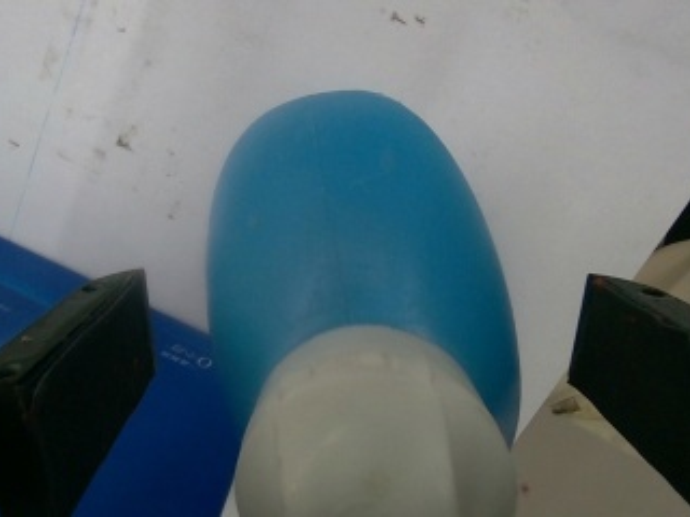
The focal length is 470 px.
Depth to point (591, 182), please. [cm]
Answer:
The camera is 24.6 centimetres from point (591, 182).
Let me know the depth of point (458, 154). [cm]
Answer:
That's 24.6 centimetres.
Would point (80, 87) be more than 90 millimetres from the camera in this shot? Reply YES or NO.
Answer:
YES.
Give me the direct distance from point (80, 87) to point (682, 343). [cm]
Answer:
Best guess: 25.6 centimetres.
